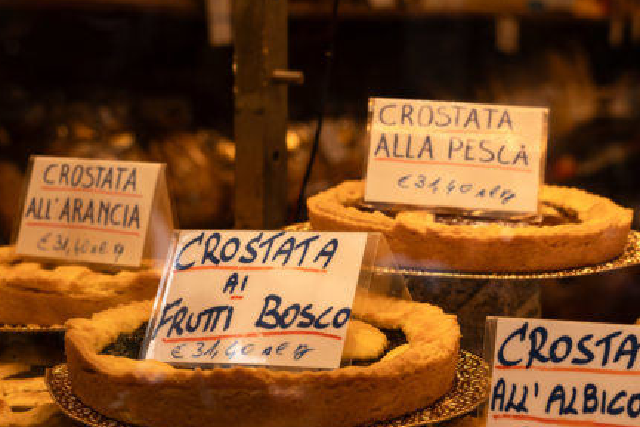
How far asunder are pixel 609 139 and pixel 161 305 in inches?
108

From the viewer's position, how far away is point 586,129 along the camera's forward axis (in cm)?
348

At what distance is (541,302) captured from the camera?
136 centimetres

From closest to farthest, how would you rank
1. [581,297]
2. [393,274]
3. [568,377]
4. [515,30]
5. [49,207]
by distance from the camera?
[568,377] < [393,274] < [49,207] < [581,297] < [515,30]

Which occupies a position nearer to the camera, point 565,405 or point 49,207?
point 565,405

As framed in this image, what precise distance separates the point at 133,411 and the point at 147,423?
0.05ft

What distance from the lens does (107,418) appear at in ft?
3.21

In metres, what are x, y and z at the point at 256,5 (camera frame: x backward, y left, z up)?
(-1.48, 0.08, 0.25)

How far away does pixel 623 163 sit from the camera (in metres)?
3.54

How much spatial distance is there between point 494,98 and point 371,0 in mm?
676

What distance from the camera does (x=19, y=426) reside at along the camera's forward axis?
1027 mm

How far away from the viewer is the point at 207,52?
7.83 feet

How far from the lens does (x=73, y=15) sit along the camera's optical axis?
2.26m

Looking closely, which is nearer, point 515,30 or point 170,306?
point 170,306

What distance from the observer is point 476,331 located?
1290mm

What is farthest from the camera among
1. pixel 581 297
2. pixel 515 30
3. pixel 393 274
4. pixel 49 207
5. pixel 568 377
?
pixel 515 30

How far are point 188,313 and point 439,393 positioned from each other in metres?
0.22

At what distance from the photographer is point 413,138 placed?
1.38m

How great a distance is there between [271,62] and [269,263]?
51cm

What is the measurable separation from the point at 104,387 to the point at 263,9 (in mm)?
636

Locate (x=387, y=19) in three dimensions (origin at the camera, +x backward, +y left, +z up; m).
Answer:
(-2.74, -0.15, 0.43)

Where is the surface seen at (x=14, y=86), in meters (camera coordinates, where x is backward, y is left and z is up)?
(-2.21, 0.54, 0.23)

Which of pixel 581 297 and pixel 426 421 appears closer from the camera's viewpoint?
pixel 426 421
